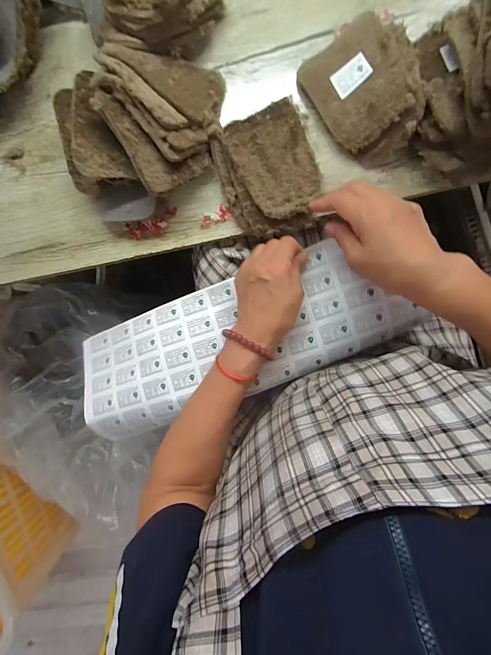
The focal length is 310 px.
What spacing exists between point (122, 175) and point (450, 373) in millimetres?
396

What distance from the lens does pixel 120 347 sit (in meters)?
0.435

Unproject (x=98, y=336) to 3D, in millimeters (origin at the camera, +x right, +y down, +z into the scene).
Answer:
(-218, 14, 459)

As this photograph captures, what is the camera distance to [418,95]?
1.100 ft

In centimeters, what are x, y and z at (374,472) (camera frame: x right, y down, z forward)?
(7.7, 8.7, 18.5)

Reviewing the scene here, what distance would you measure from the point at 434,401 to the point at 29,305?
740mm

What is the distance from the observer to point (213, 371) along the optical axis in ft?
1.138

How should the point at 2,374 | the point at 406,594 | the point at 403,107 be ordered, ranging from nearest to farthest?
the point at 406,594, the point at 403,107, the point at 2,374

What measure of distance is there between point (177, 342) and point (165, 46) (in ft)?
1.143

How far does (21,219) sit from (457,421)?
1.812 ft

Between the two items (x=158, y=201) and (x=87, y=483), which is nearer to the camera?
(x=158, y=201)

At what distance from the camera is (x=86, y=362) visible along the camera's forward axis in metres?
0.454

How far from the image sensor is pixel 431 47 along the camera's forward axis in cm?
33.9

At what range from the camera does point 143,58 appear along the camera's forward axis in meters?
0.348

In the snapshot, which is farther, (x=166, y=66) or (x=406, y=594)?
(x=166, y=66)

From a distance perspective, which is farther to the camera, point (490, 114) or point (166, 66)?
point (166, 66)

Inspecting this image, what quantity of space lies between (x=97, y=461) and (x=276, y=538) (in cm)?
64.8

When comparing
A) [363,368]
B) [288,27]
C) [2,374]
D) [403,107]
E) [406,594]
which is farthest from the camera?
[2,374]

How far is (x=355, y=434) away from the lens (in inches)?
8.45

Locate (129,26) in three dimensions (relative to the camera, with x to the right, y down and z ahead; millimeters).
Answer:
(-130, -340, 350)

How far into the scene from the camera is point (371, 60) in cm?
35.3

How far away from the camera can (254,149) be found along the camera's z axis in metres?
0.373

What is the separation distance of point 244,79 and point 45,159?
0.290m
